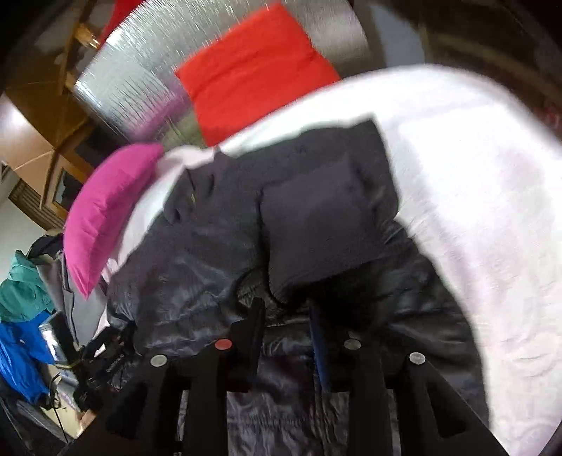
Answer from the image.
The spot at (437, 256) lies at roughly 13.3 cm from the camera.
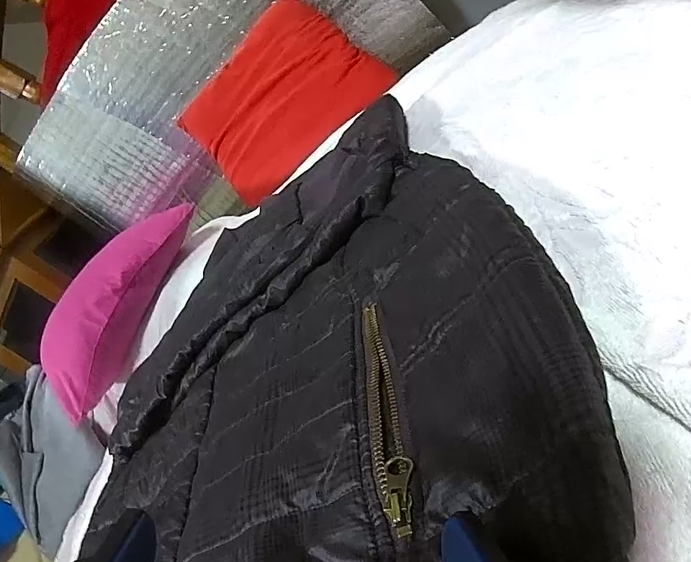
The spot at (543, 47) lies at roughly 36.2 cm from the camera.
